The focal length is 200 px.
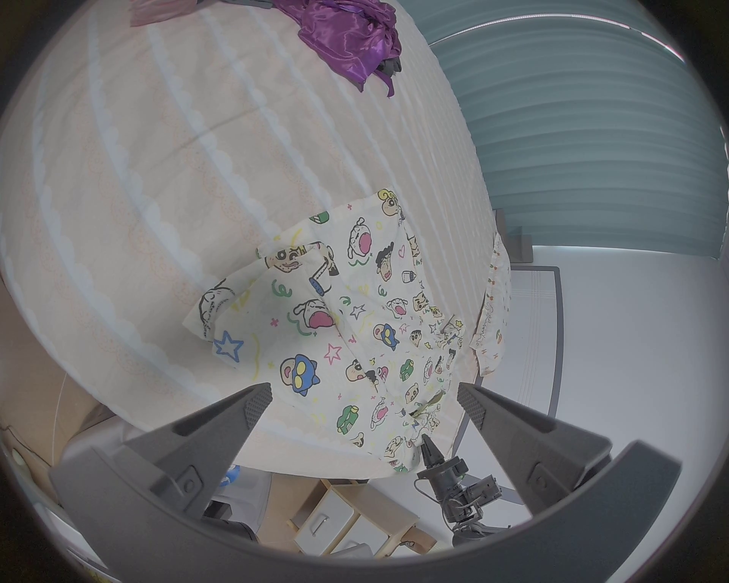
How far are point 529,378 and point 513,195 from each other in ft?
4.189

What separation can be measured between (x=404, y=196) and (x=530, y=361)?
1.145 metres

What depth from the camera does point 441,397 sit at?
0.442 m

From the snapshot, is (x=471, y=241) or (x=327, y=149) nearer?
(x=327, y=149)

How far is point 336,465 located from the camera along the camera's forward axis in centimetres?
25.1

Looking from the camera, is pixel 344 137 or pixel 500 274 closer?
pixel 344 137

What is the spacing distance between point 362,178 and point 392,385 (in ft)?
1.153

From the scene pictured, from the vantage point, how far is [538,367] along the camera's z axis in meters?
0.805

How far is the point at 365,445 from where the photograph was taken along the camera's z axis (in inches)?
11.34

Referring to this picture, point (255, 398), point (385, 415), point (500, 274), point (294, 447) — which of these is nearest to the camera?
point (255, 398)

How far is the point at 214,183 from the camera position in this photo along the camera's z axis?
13.5 cm

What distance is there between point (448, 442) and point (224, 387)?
3.154ft

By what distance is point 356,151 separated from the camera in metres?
0.249

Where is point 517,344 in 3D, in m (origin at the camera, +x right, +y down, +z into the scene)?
(0.899, 0.307, 0.946)

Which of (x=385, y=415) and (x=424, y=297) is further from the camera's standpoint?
(x=424, y=297)

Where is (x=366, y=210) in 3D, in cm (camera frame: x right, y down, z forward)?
(0.4, -11.2, 25.9)

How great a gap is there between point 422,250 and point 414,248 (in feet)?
0.173

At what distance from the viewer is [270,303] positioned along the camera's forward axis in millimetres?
167

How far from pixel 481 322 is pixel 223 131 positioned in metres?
0.940

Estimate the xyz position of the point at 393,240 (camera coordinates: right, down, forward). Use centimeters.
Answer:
(4.6, -7.7, 28.9)

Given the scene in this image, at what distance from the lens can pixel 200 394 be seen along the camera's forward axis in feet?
0.429

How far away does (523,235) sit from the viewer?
1345 mm

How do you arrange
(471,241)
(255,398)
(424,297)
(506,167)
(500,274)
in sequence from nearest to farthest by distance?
(255,398)
(424,297)
(471,241)
(500,274)
(506,167)
